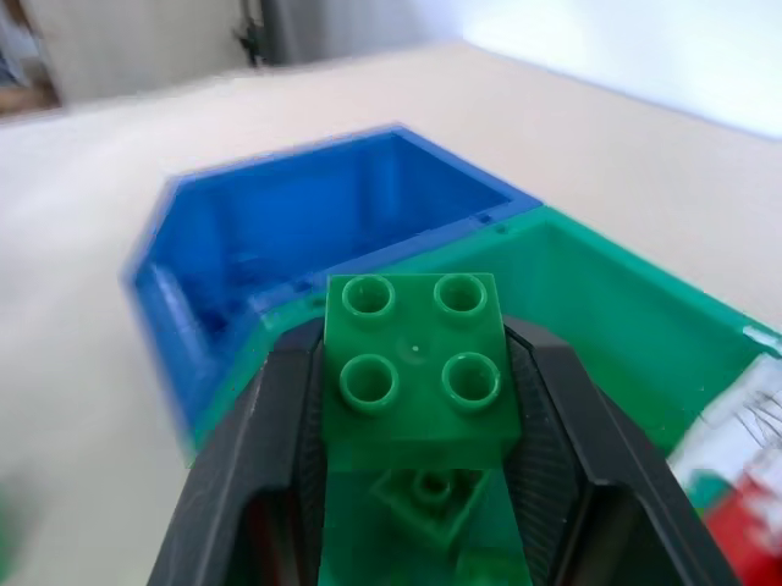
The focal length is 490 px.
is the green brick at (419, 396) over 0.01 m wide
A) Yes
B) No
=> A) Yes
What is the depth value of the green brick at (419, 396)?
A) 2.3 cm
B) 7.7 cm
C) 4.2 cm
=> B) 7.7 cm
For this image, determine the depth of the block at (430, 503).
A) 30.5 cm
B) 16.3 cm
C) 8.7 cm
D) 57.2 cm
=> B) 16.3 cm
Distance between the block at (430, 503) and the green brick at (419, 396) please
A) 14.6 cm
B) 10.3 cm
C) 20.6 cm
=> B) 10.3 cm
